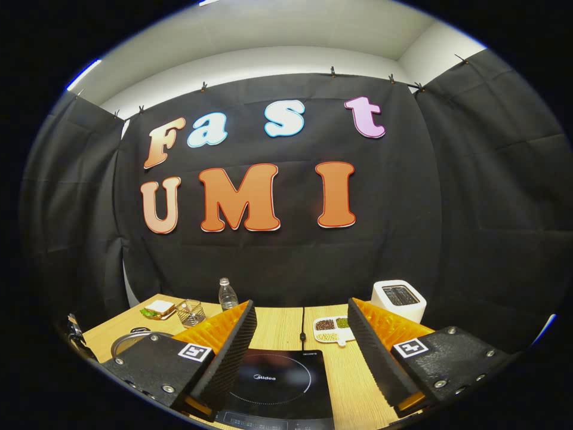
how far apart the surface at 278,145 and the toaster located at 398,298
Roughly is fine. Roughly 763 mm in a straight line.
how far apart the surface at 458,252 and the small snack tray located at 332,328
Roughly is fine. Roughly 692 mm in a straight line.
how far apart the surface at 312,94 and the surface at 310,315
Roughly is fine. Roughly 1108 mm in a straight line.
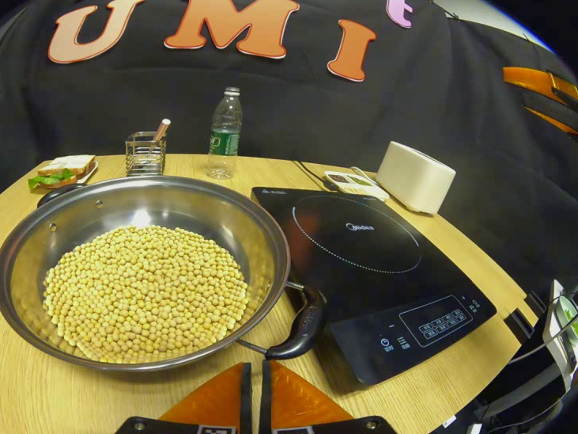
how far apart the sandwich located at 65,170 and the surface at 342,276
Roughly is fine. Roughly 530 mm in a straight line.
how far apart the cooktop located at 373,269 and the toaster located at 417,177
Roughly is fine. Roughly 419 mm in a straight line.
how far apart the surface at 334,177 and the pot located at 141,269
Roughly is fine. Roughly 545 mm in a straight line.
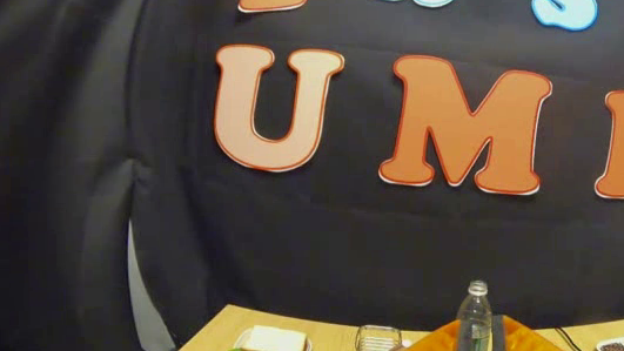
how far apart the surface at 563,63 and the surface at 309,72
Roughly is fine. Roughly 589 mm in a straight line.
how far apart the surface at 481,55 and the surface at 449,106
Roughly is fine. Roughly 152 mm in a straight line.
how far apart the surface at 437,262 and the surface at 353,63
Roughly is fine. Roughly 544 mm in a straight line.
